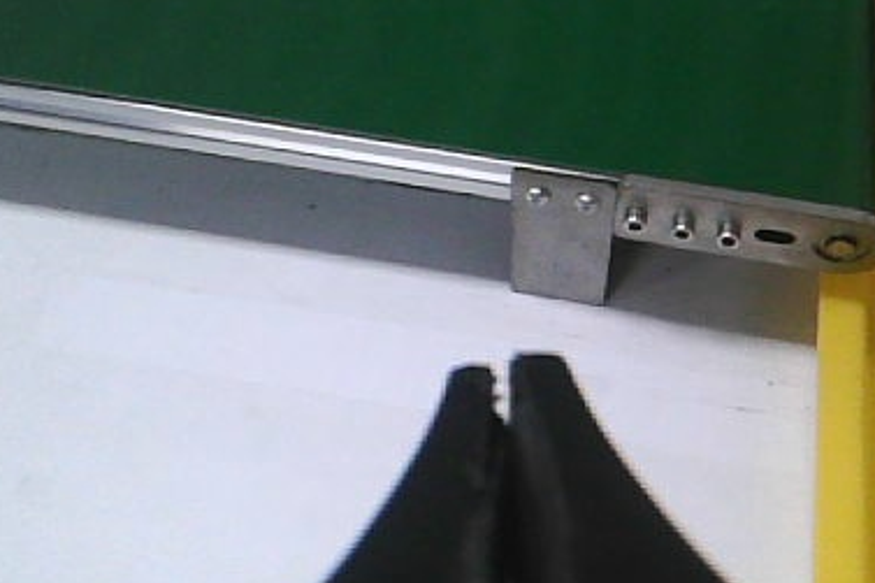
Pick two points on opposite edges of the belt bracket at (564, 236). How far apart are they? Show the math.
Physical size ≈ 3.3 cm
Edge pixels: (511, 230), (610, 243)
Size in pixels = √((610 - 511)² + (243 - 230)²) = 100 px
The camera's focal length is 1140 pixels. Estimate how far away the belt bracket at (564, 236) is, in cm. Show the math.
Distance from the camera = focal length × physical size / size in pixels = 1140 × 3.3 / 100 = 37.6 cm
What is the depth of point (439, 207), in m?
0.427
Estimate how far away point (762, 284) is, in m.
0.404
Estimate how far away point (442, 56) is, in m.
0.378
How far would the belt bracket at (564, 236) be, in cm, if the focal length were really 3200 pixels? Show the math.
Distance from the camera = focal length × physical size / size in pixels = 3200 × 3.3 / 100 = 105.6 cm
